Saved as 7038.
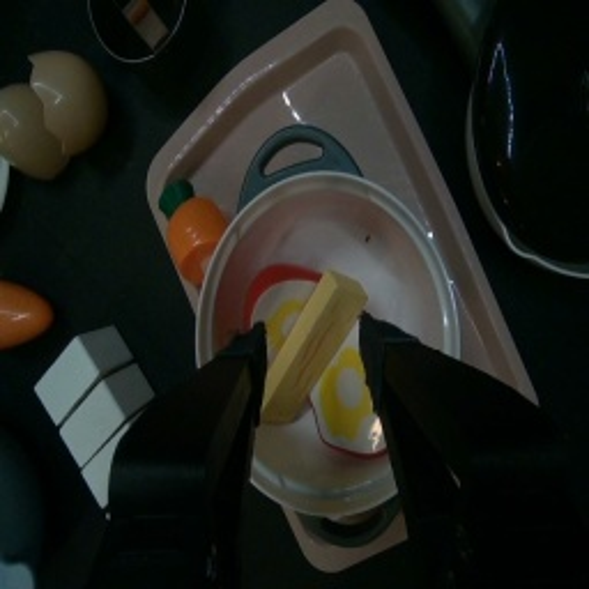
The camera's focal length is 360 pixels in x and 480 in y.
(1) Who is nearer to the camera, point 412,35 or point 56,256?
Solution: point 412,35
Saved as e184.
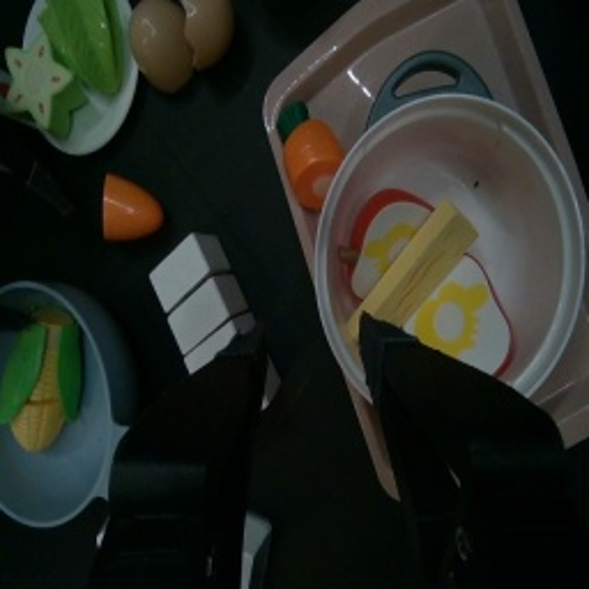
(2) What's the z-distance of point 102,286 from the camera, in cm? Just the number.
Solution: 30.2
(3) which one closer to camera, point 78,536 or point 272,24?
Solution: point 272,24
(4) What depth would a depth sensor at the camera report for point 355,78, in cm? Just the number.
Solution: 24.1
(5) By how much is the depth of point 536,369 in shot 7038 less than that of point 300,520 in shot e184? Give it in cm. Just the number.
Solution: 5.4
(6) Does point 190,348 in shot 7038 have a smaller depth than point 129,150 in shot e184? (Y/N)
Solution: Y
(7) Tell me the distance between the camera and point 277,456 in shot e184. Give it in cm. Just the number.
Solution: 27.1
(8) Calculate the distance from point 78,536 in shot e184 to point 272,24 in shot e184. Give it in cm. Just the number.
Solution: 37.2
